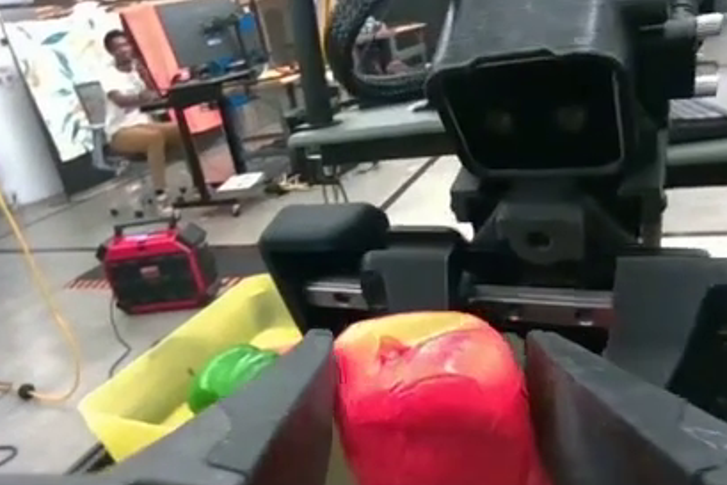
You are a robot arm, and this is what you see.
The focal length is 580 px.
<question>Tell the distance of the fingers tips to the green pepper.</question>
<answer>Approximately 399 millimetres.</answer>
